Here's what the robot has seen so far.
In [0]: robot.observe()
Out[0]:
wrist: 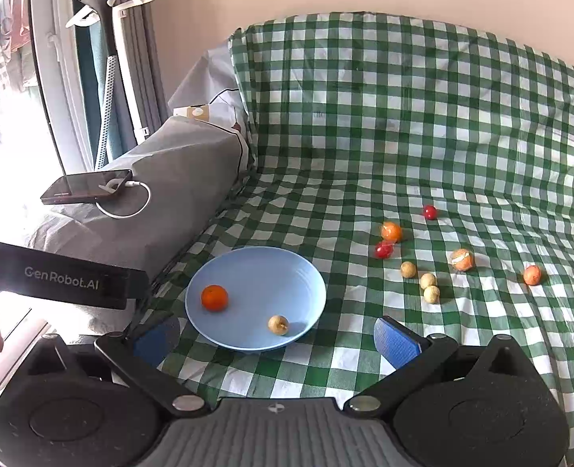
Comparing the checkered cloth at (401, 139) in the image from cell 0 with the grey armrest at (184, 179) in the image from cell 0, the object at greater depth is the checkered cloth.
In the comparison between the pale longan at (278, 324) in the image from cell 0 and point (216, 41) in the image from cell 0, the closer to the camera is the pale longan at (278, 324) in the image from cell 0.
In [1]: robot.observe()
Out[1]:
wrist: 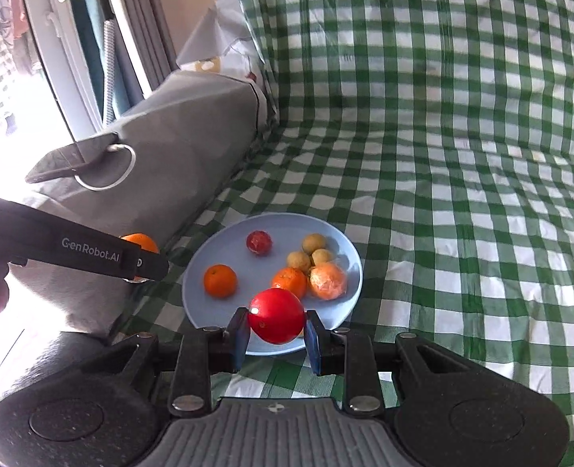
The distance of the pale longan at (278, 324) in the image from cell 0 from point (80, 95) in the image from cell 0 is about 1.06 m.
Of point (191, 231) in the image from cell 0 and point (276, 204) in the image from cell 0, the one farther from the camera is point (276, 204) in the image from cell 0.
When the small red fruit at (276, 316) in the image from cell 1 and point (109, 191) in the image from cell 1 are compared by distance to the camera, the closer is the small red fruit at (276, 316) in the image from cell 1.
